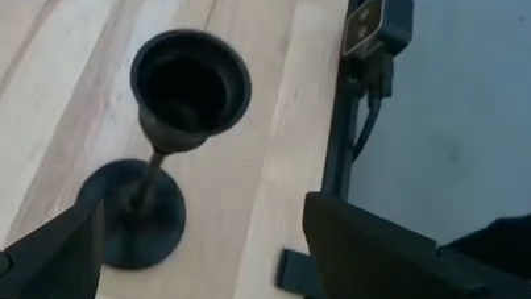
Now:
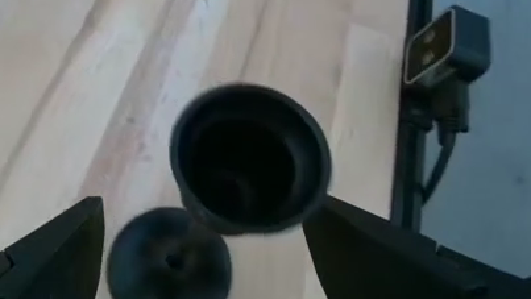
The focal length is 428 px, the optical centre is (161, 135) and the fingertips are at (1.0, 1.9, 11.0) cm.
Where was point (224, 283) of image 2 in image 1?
[179, 224]
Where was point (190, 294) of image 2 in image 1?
[149, 230]
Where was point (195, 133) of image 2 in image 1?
[151, 67]
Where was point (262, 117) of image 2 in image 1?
[204, 58]
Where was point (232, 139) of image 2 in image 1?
[181, 75]
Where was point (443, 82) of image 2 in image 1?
[373, 54]
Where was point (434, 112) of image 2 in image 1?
[365, 80]
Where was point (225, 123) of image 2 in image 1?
[176, 61]
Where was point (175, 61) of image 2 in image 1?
[138, 29]
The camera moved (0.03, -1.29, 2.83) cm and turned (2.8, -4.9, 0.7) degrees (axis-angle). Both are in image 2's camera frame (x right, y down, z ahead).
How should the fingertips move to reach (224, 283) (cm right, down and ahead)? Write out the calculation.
Same point in image 1: (179, 224)
Lens distortion: small
Corrected for the turn = (179, 224) rotated by (-2.8, 4.9, -0.7) degrees = (218, 246)
Shift in y = 246 - 283 = -37 px
Pixels from centre = 246 - 135 = 111 px
Depth = (focal length × move down - pixels from centre × move ahead) / shift = (428 × (-1.29) - 111 × 2.83) / (-37) = (-552.12 - 314.13) / (-37) = -866.25 / (-37) = 23.4 cm
Right of the camera = (x - centre x) × depth / focal length = (224 - 161) × 23.4 / 428 = 3.4 cm
Down from the camera = (y - centre y) × depth / focal length = (283 - 135) × 23.4 / 428 = 8.1 cm
From the fingertips = (right, down, depth) - fingertips = (3.4, 8.1, 23.4) - (1.0, 1.9, 11.0) = (2.4, 6.2, 12.4) cm
If I closed now, would that point be between the fingertips? no
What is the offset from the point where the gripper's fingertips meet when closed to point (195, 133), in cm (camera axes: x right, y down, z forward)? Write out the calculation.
Same point in image 1: (151, 67)
Lens distortion: small
Corrected for the turn = (151, 67) rotated by (-2.8, 4.9, -0.7) degrees = (187, 88)
Shift in y = 88 - 133 = -45 px
Pixels from centre = 88 - 135 = -47 px
Depth = (focal length × move down - pixels from centre × move ahead) / shift = (428 × (-1.29) - (-47) × 2.83) / (-45) = (-552.12 - (-133.01)) / (-45) = -419.11 / (-45) = 9.3 cm
Right of the camera = (x - centre x) × depth / focal length = (195 - 161) × 9.3 / 428 = 0.7 cm
Down from the camera = (y - centre y) × depth / focal length = (133 - 135) × 9.3 / 428 = 0.0 cm
From the fingertips = (right, down, depth) - fingertips = (0.7, 0.0, 9.3) - (1.0, 1.9, 11.0) = (-0.3, -1.9, -1.7) cm
If I closed now, would that point be between the fingertips? no
